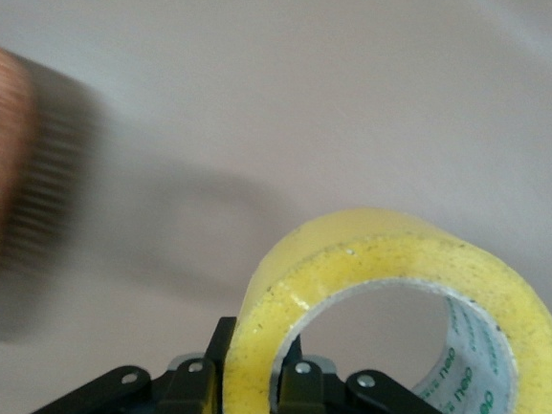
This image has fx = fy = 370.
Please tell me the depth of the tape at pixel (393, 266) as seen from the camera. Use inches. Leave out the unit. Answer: 4.5
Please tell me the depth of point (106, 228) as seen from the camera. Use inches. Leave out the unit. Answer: 12.7
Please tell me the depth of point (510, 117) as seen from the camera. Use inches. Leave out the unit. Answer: 12.5
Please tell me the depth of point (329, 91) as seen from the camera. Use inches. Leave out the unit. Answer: 12.4
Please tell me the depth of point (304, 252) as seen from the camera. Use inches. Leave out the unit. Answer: 4.8
